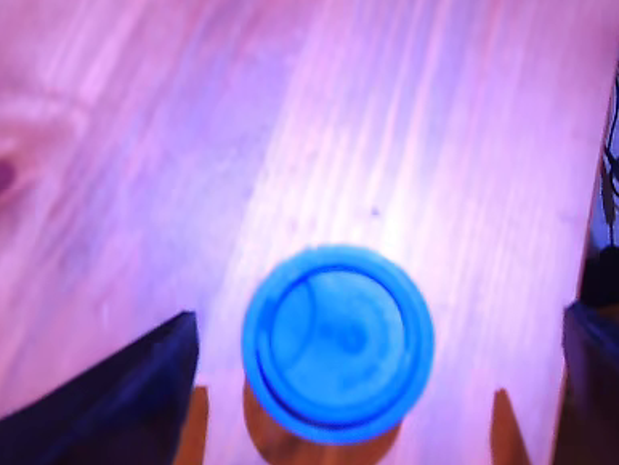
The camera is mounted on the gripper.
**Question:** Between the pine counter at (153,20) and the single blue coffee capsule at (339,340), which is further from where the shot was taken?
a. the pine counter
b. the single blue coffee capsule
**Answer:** a

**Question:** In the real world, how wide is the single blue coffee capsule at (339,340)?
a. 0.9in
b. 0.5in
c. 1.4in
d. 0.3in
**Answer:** c

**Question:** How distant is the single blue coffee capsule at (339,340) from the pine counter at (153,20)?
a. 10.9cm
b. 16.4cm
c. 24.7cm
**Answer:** a

